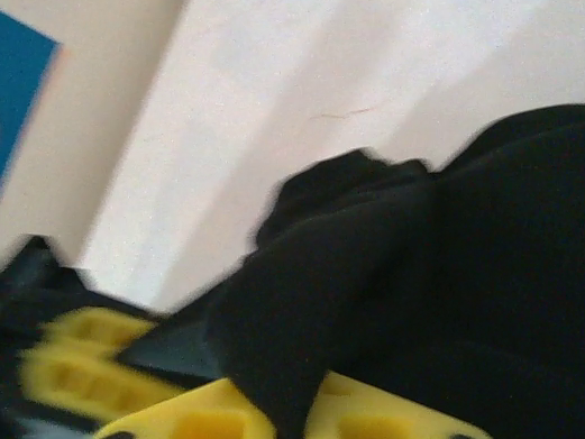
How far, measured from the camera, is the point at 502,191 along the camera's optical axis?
244 millimetres

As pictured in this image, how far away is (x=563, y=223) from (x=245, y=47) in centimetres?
42.5

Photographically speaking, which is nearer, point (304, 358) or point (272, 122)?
point (304, 358)

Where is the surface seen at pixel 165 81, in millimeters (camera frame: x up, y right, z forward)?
(212, -196, 678)

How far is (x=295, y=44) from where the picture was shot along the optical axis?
466 mm

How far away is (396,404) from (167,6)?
2.809 feet

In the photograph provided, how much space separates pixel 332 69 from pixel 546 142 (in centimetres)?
22.2

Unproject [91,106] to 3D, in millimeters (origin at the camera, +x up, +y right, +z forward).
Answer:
(190, -336, 732)

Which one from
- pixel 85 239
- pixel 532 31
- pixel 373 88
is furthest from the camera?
pixel 85 239

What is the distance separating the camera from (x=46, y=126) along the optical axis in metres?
0.693

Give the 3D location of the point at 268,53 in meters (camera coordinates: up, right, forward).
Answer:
(0.186, -0.027, 0.497)

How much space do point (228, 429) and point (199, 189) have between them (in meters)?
0.455

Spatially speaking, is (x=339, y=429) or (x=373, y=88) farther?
(x=373, y=88)

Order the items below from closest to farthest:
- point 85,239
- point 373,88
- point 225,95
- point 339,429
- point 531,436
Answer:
point 339,429 → point 531,436 → point 373,88 → point 225,95 → point 85,239

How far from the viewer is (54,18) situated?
0.674m

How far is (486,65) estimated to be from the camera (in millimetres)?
304

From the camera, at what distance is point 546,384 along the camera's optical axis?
204 mm

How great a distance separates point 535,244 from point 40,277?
0.786ft

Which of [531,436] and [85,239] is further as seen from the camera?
[85,239]

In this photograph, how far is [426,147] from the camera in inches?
12.46

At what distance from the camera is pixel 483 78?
0.302 metres

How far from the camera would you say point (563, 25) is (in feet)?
0.904

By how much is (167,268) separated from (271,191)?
17.2cm
